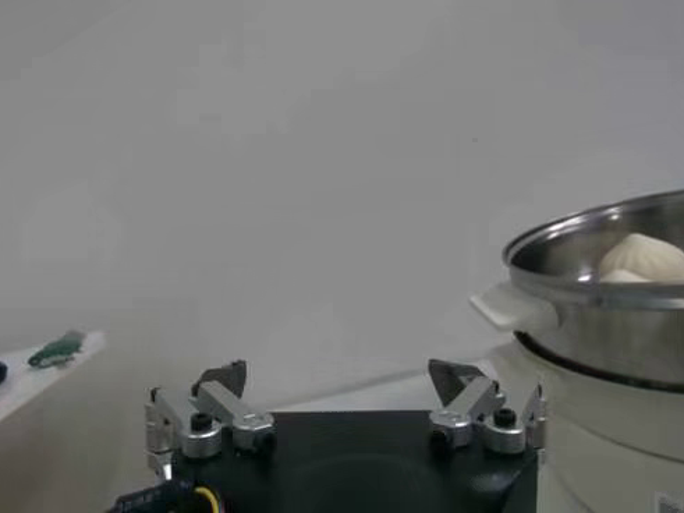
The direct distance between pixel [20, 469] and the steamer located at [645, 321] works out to 86 cm.
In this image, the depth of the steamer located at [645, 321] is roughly 30 cm.
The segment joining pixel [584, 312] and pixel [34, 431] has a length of 77 cm.
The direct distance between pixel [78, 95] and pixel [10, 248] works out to 24 cm.
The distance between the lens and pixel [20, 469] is 69 cm.
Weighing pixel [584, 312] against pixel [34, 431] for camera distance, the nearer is pixel [584, 312].
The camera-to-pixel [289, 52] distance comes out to 61 cm.
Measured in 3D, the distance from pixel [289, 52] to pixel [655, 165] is 54 cm.
